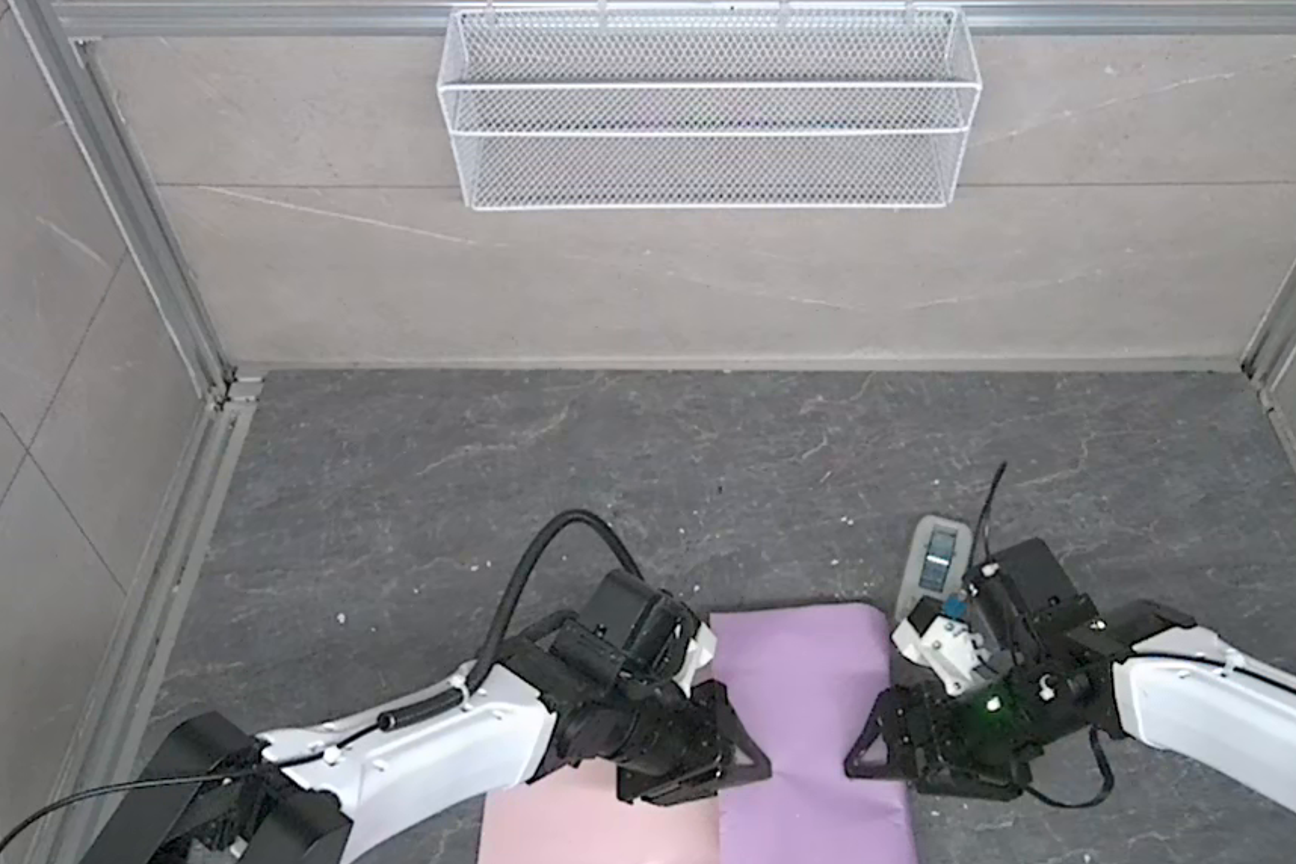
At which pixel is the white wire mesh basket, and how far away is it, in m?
(535, 127), 0.952 m
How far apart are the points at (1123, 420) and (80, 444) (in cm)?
104.3
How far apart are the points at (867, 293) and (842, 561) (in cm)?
30.7
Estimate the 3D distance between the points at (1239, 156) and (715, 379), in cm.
56.5
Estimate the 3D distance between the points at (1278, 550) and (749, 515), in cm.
52.1
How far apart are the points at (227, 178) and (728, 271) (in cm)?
50.8
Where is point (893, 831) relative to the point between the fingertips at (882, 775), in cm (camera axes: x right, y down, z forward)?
0.1, 3.2, -3.7
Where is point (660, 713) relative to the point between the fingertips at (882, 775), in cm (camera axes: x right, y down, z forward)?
-17.2, -7.2, -10.0
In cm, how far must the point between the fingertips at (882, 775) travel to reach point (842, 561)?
25.2
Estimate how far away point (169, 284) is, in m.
1.137
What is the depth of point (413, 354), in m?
1.258
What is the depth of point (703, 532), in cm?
109.0
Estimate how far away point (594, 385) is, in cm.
121.3
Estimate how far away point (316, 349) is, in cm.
125.0
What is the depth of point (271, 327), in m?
1.216
